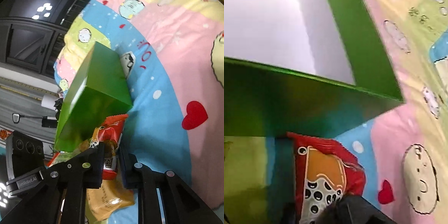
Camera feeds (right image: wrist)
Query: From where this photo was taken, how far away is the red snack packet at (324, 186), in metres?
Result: 0.115m from the camera.
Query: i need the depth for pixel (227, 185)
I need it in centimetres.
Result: Pixel (227, 185) sits about 11.8cm away.
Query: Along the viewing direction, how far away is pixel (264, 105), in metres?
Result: 0.104m or so.
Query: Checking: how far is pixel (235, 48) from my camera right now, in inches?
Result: Roughly 6.3in from the viewpoint.
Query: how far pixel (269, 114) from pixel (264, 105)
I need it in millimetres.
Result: Around 13mm.
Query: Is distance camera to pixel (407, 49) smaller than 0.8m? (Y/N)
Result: Y
